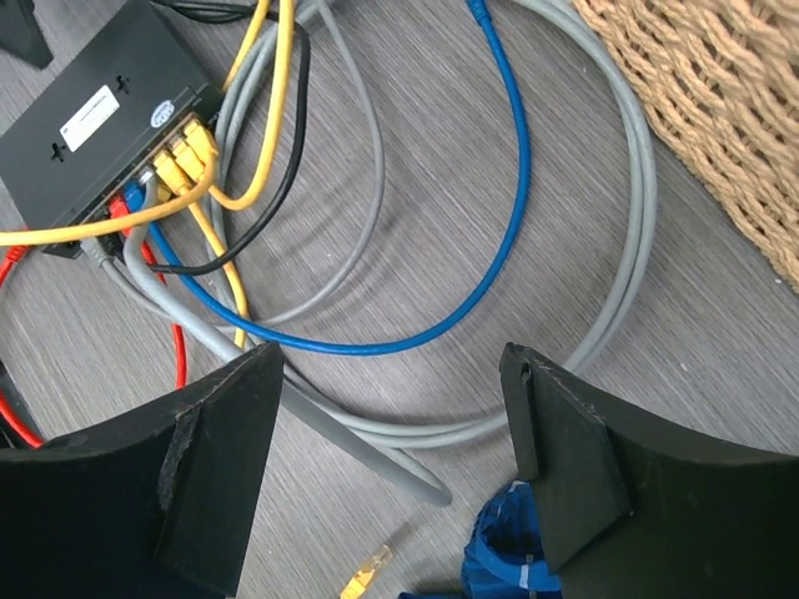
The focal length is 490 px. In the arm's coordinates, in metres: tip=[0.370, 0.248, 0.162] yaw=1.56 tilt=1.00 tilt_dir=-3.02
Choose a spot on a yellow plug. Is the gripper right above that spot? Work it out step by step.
Yellow plug: at (370, 568)
Going straight down, the gripper lands at: (445, 355)
Gap right in the picture ~ -0.041 m
Gap up in the picture ~ -0.116 m
Picture right, in the arm's axes = (cos(yaw), sin(yaw)) = (cos(1.56), sin(1.56)) = (0.011, 1.000)
Picture up, in the arm's axes = (-sin(yaw), cos(yaw)) = (-1.000, 0.011)
Move = gap right * picture right + gap up * picture up = -0.041 * (0.011, 1.000) + (-0.116) * (-1.000, 0.011) = (0.116, -0.042) m
Target = tip + move = (0.370, 0.248) + (0.116, -0.042) = (0.486, 0.206) m
Distance to move = sqrt(0.116**2 + (-0.042)**2) = 0.123 m
Lined up (within 0.02 m)? 0.123 >= 0.02, so no
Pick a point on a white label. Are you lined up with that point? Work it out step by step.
White label: at (101, 105)
Going straight down, the gripper lands at: (445, 355)
Gap right in the picture ~ -0.222 m
Gap up in the picture ~ 0.163 m
Picture right, in the arm's axes = (cos(yaw), sin(yaw)) = (cos(1.56), sin(1.56)) = (0.011, 1.000)
Picture up, in the arm's axes = (-sin(yaw), cos(yaw)) = (-1.000, 0.011)
Move = gap right * picture right + gap up * picture up = -0.222 * (0.011, 1.000) + 0.163 * (-1.000, 0.011) = (-0.165, -0.220) m
Target = tip + move = (0.370, 0.248) + (-0.165, -0.220) = (0.205, 0.028) m
Distance to move = sqrt((-0.165)**2 + (-0.220)**2) = 0.275 m
Lined up (within 0.02 m)? 0.275 >= 0.02, so no
